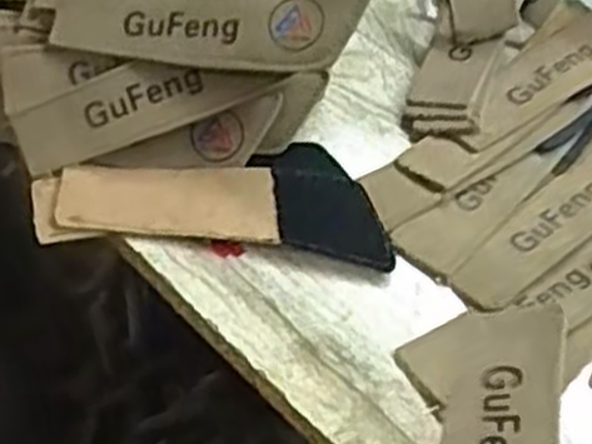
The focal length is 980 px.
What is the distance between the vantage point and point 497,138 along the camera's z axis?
1.647 ft

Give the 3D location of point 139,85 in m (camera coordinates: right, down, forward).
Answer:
(-0.075, -0.065, 0.466)

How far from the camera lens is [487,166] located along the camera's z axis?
1.624 feet

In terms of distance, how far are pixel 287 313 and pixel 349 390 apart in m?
0.05

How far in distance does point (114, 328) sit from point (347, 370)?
1.651ft

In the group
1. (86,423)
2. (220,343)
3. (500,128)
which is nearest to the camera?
(220,343)

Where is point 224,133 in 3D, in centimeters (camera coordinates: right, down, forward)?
(-3.5, -4.3, 47.6)

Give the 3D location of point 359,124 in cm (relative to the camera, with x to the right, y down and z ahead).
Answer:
(3.4, -5.2, 51.8)

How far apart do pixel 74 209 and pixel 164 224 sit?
43mm

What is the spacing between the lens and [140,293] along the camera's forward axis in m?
0.89

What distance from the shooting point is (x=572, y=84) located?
515mm

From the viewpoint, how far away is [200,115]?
18.32 inches

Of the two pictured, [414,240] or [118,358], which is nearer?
[414,240]

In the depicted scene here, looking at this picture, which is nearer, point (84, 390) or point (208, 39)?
point (208, 39)

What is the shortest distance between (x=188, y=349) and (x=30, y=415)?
150mm

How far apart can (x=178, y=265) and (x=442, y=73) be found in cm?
18.4

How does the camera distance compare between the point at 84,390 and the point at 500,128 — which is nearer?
the point at 500,128

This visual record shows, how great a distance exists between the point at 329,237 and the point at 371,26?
16.4 cm

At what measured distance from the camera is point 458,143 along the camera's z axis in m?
0.50

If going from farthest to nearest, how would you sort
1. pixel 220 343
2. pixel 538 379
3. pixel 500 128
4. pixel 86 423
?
pixel 86 423 → pixel 500 128 → pixel 220 343 → pixel 538 379

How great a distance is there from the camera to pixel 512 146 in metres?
0.50

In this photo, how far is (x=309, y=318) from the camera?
1.448ft

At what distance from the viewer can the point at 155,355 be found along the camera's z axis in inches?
35.30
